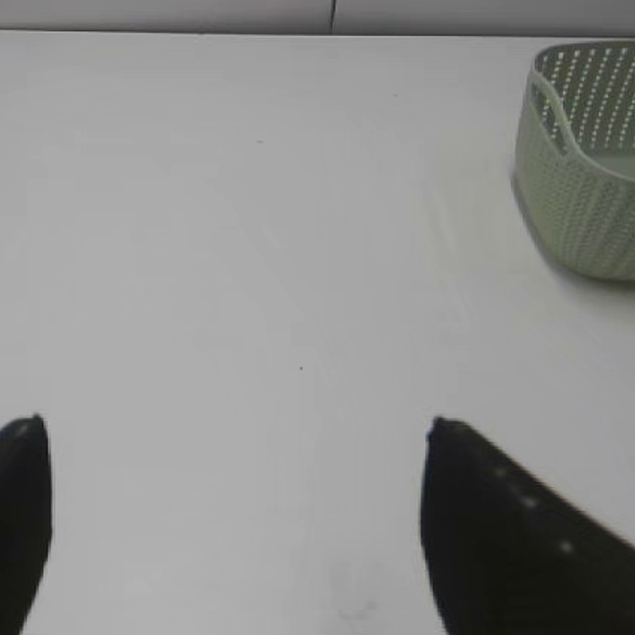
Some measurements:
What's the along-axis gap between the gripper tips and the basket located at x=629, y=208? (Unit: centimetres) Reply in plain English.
Roughly 30.0cm ahead of the tips.
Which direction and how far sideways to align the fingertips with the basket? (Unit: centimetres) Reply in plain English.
22.5cm to the right, approximately.
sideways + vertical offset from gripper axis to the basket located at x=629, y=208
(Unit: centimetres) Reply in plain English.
It's 22.5cm to the right and 4.2cm down.
